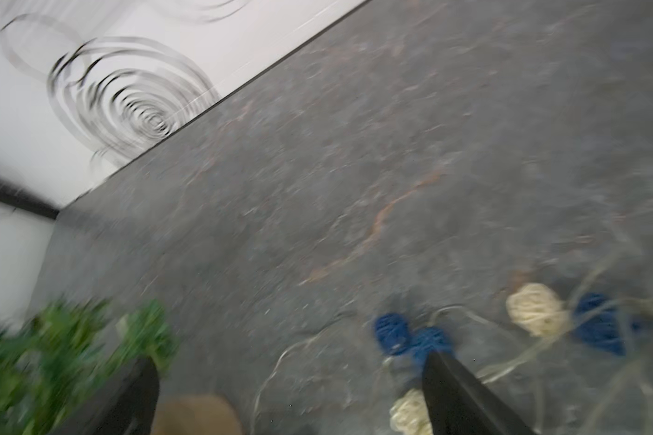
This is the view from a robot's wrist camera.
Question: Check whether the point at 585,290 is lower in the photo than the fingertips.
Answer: No.

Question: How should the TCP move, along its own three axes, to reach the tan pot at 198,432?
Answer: 3 in to the left; 8 in down; 4 in forward.

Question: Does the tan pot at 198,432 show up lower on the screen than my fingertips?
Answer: Yes.

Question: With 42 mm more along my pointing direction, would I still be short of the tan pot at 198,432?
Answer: Yes.

